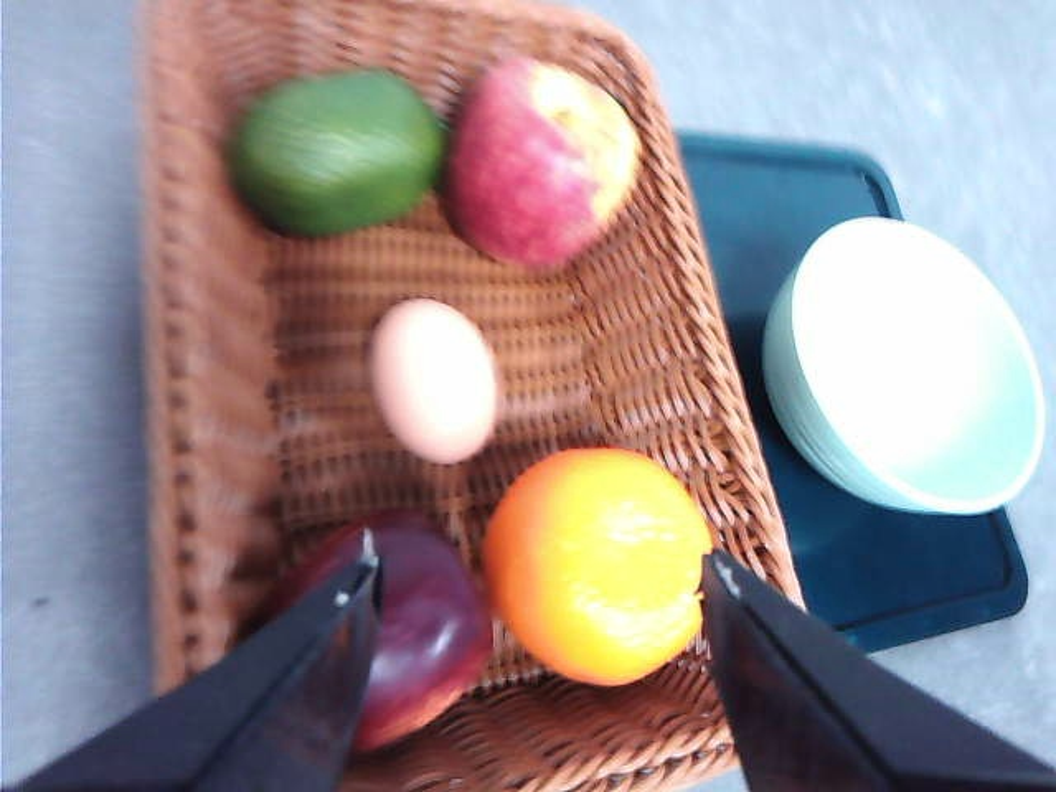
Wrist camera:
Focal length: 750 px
If some code reports x(the orange @ column 599, row 540) < x(the dark red apple @ column 434, row 636) for this photo, which way across the image, right or left, does its x-axis run?
a. left b. right

a. left

Reading the photo row by row from the bottom, which of the egg @ column 434, row 378 or the orange @ column 599, row 540 would you reach first?
a. the egg b. the orange

b. the orange

If you cut the photo in half but wanted to keep the green avocado-like fruit @ column 335, row 152, which half would you throw away, right or left?
a. left b. right

b. right

Were the wrist camera rolled upside down about its lens axis, would the green avocado-like fruit @ column 335, row 152 show up to the right or left of the red-yellow apple @ column 545, row 147?
a. right b. left

a. right

If motion from the orange @ column 599, row 540's position to the dark red apple @ column 434, row 636's position continued one more equal step, would it end up to the right or left of the dark red apple @ column 434, row 636?
a. left b. right

a. left

Picture a shutter sliding down over the image from the top. Which gets covered first: the dark red apple @ column 434, row 636 or the green avocado-like fruit @ column 335, row 152?
a. the dark red apple b. the green avocado-like fruit

b. the green avocado-like fruit

